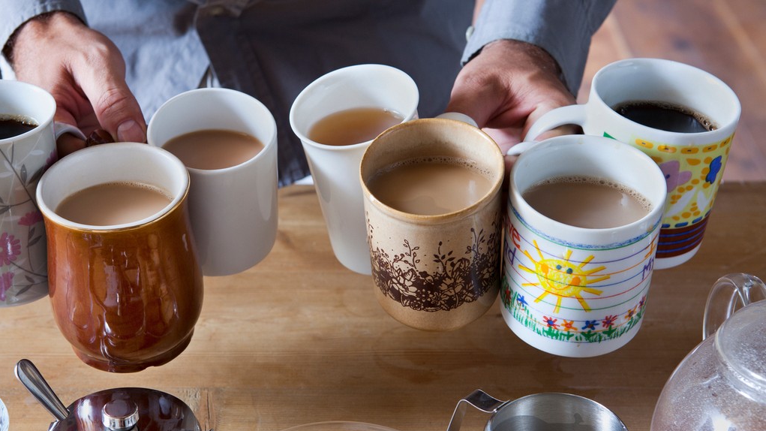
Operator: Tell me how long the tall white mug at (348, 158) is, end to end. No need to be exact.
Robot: 0.12 m
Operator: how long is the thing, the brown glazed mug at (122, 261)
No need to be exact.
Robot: 0.13 m
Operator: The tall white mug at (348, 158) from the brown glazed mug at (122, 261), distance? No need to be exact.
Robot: 0.14 m
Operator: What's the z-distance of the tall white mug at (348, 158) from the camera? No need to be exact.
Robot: 0.72 m
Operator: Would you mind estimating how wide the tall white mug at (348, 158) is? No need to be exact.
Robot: 0.07 m
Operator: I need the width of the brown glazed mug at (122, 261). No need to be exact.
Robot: 0.08 m
